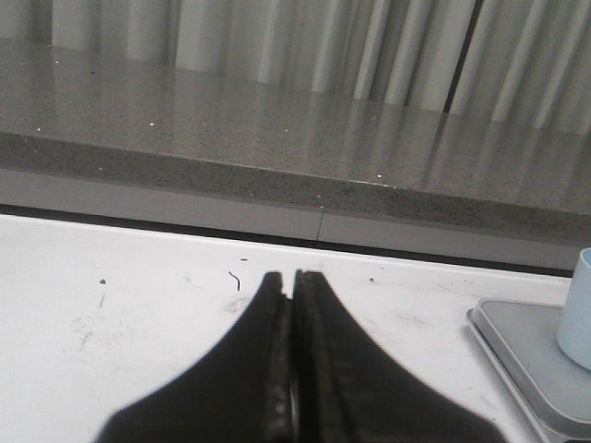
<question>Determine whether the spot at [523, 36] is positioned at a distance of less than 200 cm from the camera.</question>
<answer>Yes</answer>
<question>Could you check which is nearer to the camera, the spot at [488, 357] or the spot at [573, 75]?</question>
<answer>The spot at [488, 357]</answer>
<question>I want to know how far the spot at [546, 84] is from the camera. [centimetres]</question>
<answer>Roughly 113.9 cm</answer>
